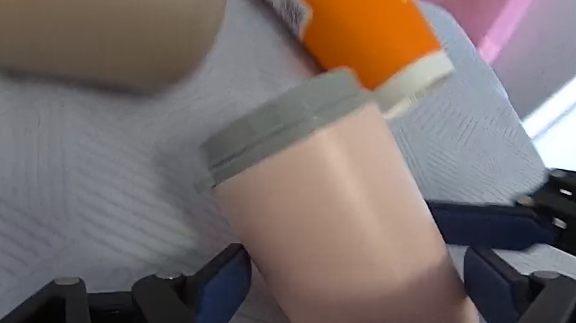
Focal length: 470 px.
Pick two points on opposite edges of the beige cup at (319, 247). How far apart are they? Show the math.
True size ≈ 5.5 cm
Edge pixels: (263, 275), (422, 198)
Apparent size = √((422 - 263)² + (275 - 198)²) = 177 px
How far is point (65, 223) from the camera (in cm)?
13.8
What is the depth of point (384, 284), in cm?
12.9
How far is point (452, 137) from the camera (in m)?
0.318
